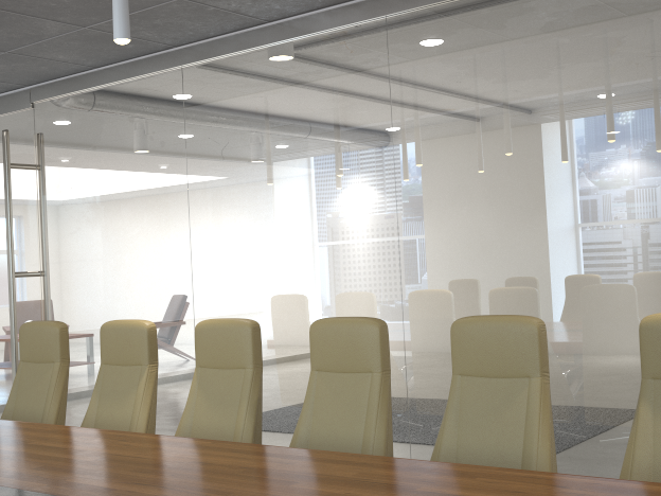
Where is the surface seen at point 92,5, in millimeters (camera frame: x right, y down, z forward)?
(-1613, -1642, 6333)

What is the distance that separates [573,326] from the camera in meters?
5.67

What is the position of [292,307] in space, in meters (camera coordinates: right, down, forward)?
(-0.28, 0.44, 6.98)

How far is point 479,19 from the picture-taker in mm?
6013

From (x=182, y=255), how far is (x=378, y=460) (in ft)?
14.2

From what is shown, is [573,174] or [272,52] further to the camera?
[272,52]

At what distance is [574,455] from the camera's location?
5.68m

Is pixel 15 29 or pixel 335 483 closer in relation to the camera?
pixel 335 483

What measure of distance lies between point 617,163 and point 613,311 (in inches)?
33.9

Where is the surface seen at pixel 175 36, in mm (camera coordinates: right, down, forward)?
(-1208, -1645, 7274)

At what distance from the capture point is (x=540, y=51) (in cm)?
577

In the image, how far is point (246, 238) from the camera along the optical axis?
23.8 ft

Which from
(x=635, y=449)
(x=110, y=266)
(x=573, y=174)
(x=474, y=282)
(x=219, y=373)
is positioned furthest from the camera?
(x=110, y=266)

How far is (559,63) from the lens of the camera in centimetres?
569

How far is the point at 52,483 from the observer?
353cm

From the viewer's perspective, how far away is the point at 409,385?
6.38 m

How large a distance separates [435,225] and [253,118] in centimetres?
181

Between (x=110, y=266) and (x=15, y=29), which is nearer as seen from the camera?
(x=15, y=29)

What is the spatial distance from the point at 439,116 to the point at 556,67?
0.85 m

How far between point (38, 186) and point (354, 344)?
5.32 meters

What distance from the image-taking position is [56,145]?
28.4 ft

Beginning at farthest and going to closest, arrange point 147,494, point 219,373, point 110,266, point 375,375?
1. point 110,266
2. point 219,373
3. point 375,375
4. point 147,494

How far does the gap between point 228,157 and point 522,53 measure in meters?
2.55
